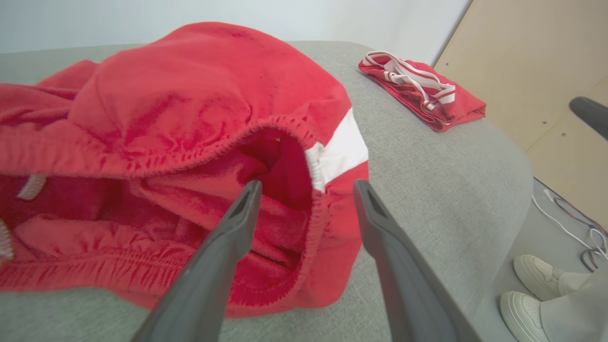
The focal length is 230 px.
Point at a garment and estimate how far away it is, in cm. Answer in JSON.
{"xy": [444, 105], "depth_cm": 30.1}
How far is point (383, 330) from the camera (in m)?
0.142
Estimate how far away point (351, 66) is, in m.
0.383
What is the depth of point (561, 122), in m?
0.839
